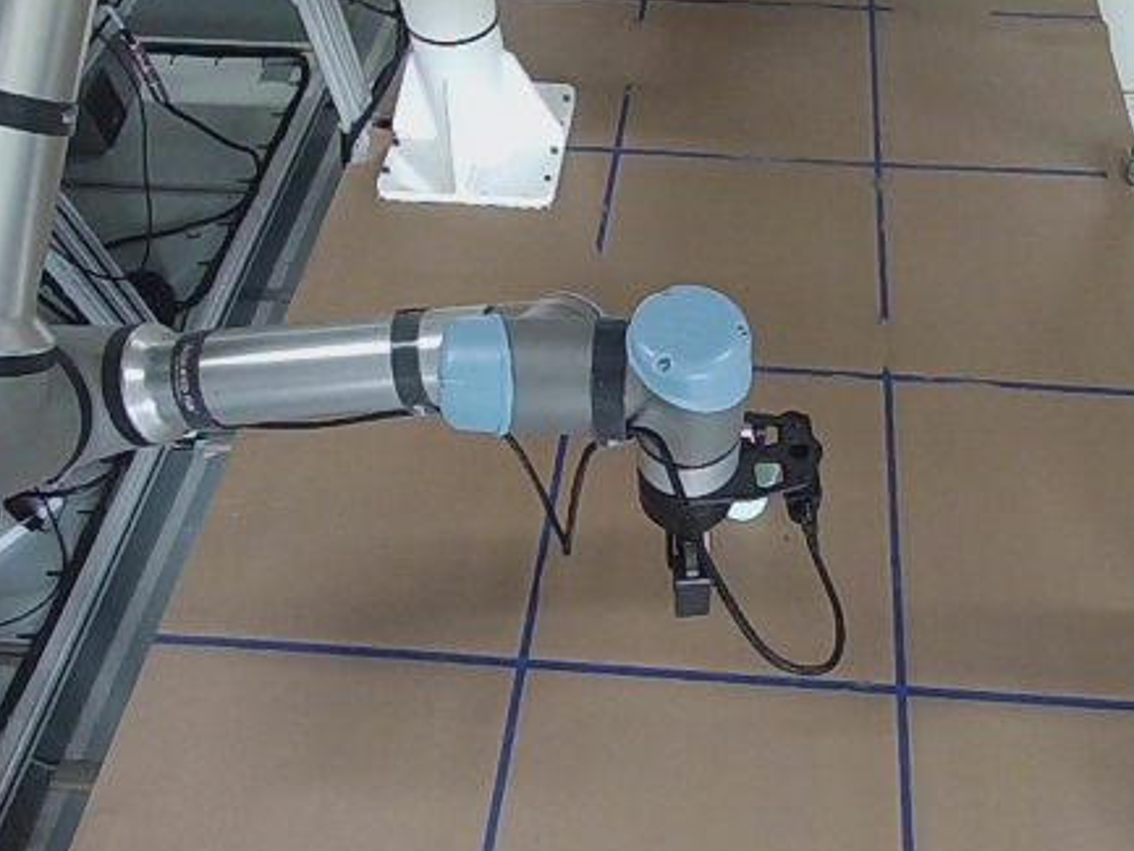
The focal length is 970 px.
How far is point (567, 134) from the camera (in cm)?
148.7
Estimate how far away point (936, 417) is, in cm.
120.5
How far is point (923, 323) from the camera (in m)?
1.290
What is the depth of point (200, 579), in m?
1.075
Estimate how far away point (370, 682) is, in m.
1.012
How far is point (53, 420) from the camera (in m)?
0.653
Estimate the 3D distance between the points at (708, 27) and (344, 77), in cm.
61.9
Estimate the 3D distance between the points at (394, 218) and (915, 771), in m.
1.010
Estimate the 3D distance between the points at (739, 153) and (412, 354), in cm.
87.8
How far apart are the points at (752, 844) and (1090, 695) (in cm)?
38.2
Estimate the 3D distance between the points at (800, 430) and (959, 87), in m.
1.055
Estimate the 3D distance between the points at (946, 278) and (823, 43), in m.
0.550
